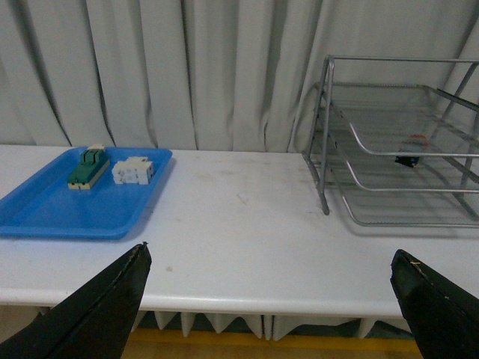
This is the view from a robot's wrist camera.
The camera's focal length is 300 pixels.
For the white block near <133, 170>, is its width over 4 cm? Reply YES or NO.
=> YES
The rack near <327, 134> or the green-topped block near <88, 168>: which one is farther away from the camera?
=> The green-topped block is the more distant one.
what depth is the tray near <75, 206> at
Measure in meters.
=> 0.573 m, roughly.
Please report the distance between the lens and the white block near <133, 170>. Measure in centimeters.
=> Looks like 62.5 cm.
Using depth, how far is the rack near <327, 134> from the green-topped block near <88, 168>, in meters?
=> It's about 0.498 m.
